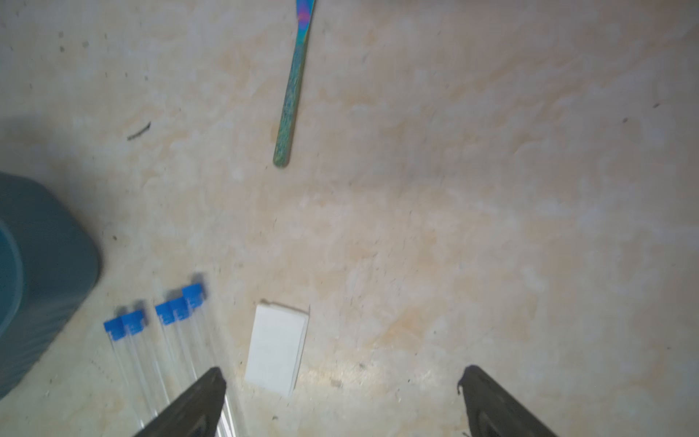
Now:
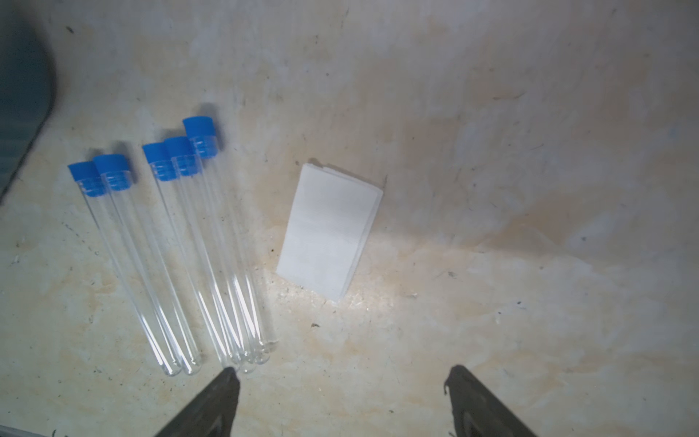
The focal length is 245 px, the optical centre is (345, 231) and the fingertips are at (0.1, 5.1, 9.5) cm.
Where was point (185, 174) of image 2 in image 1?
[181, 319]
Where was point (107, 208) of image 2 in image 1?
[125, 345]
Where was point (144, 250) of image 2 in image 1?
[149, 373]
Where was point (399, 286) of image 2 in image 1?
[329, 379]
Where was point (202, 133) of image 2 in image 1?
[193, 294]
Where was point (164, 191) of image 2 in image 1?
[166, 331]
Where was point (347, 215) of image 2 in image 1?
[287, 335]
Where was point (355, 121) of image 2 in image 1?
[287, 275]
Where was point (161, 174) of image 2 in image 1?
[165, 321]
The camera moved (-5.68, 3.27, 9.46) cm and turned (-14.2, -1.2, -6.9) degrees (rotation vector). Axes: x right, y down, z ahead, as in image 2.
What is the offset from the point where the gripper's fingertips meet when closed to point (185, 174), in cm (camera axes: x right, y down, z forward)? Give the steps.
In image 1: (181, 319)
Lens distortion: small, but non-square pixels can throw off triangulation
Depth by eye ≈ 15.3 cm
Right of the camera ≈ -10.0 cm
Down from the camera ≈ -3.3 cm
From the fingertips = (right, down, depth) − fingertips = (-10.0, -3.3, 15.3) − (0.1, 5.1, 9.5) = (-10.1, -8.4, 5.8) cm
Between the fingers? no
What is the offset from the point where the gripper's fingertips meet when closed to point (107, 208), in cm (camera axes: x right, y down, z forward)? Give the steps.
In image 1: (125, 345)
Lens distortion: small, but non-square pixels can throw off triangulation
Depth by eye ≈ 18.0 cm
Right of the camera = (x − centre x) × depth ÷ focal length = (107 − 345) × 18.0 ÷ 245 = -17.5 cm
Down from the camera = (y − centre y) × depth ÷ focal length = (208 − 231) × 18.0 ÷ 245 = -1.7 cm
From the fingertips = (right, down, depth) − fingertips = (-17.5, -1.7, 18.0) − (0.1, 5.1, 9.5) = (-17.6, -6.8, 8.5) cm
Between the fingers? no
